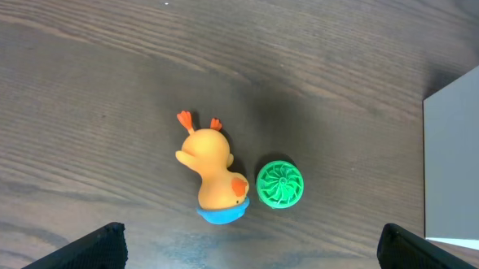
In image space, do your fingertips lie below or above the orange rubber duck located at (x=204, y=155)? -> below
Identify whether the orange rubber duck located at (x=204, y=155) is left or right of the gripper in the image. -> left
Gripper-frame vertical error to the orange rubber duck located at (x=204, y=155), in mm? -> 56 down
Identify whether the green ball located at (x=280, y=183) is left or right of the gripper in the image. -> right
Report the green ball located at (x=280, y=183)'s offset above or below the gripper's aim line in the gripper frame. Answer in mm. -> 89 down
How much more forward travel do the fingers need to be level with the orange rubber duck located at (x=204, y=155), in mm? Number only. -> 165
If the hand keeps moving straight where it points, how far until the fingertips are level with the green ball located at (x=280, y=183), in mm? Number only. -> 164
